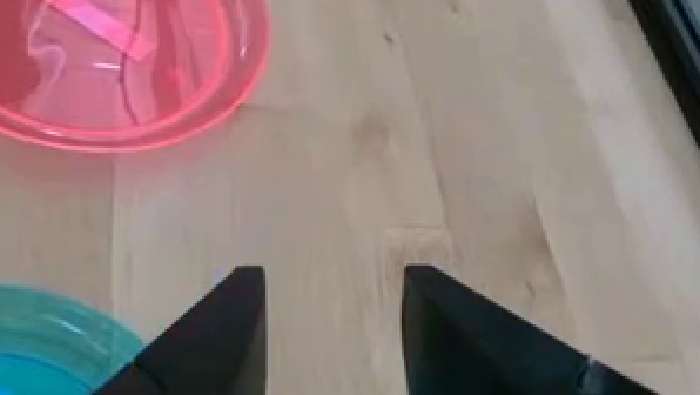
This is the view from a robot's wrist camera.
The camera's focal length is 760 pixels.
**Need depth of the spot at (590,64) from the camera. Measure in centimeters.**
42.4 cm

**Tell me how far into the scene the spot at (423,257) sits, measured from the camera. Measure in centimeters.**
31.7 cm

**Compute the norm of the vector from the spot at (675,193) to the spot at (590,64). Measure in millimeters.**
82 mm

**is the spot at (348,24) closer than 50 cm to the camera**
Yes

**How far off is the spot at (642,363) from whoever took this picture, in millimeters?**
330 mm

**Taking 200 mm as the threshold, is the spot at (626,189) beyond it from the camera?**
Yes

